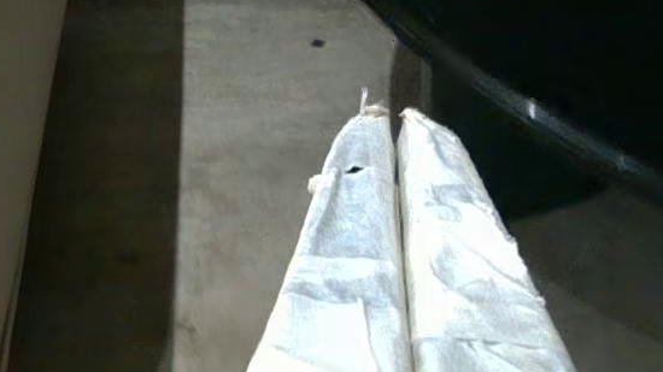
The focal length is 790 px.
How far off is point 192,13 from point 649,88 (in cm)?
82.4

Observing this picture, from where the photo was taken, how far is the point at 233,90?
1.045m

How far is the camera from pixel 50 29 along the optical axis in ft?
2.576

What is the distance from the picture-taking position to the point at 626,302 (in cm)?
85.7

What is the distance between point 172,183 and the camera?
3.076 feet

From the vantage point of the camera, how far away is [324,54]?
109.7 centimetres

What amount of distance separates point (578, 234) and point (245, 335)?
40.2 centimetres

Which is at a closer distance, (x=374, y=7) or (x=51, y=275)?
(x=374, y=7)

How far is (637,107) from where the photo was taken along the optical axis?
0.432 metres

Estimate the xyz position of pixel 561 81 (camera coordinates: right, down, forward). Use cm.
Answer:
(12.9, -5.9, 44.1)

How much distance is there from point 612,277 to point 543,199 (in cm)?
11.6

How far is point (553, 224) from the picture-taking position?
921 millimetres

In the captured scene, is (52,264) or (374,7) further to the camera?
(52,264)

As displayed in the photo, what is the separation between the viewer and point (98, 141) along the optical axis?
97.7 centimetres

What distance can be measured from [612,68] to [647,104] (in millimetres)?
32

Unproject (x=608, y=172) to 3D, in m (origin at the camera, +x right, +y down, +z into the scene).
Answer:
(0.144, -0.007, 0.409)
